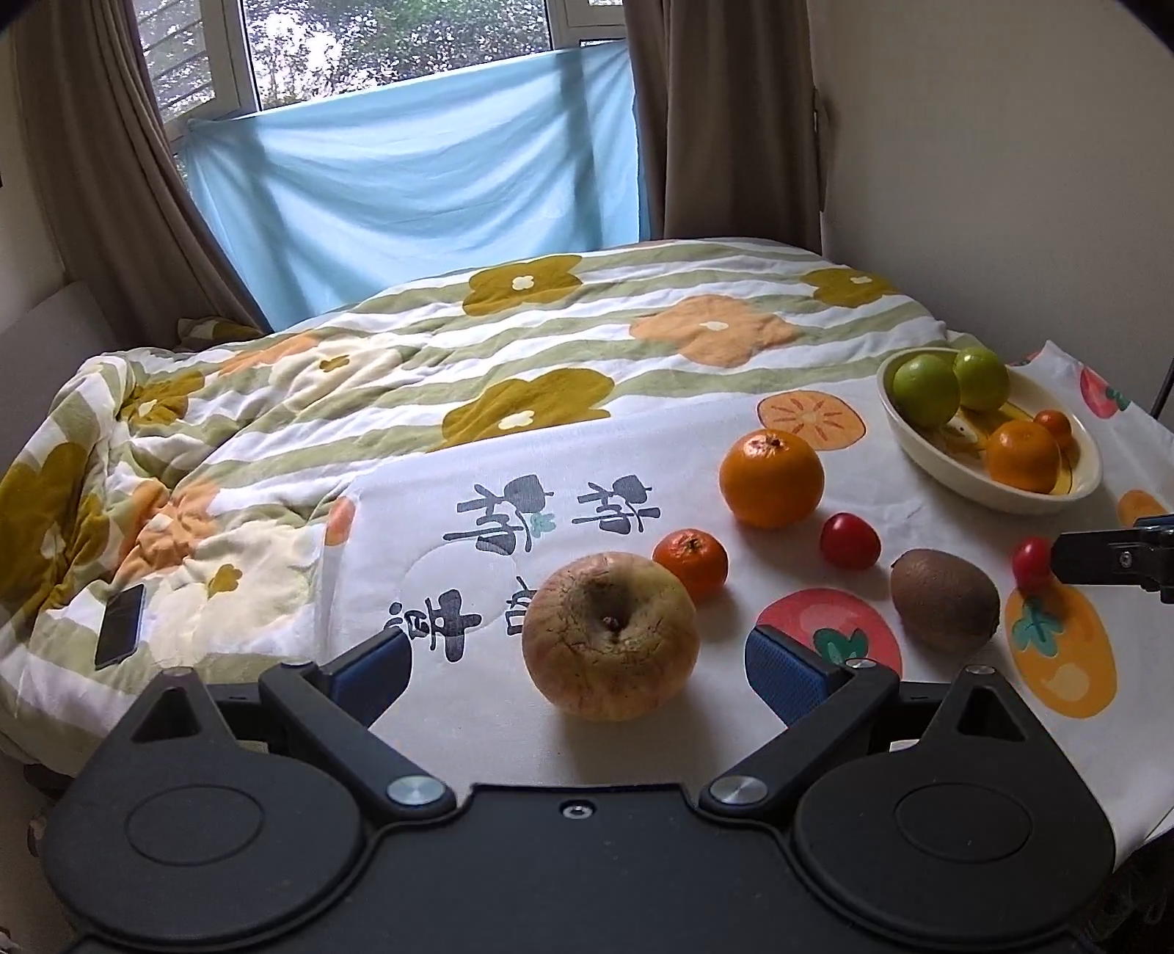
The apple width?
A: 5 centimetres
B: 7 centimetres
B: 7 centimetres
How far does the mandarin at pixel column 692, row 562 sit from the tomato at pixel column 850, row 541?
A: 16 centimetres
B: 9 centimetres
C: 5 centimetres
B: 9 centimetres
How far from the phone at pixel column 122, row 624 is the quilt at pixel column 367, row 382?
A: 125 centimetres
B: 59 centimetres
C: 86 centimetres
D: 40 centimetres
B: 59 centimetres
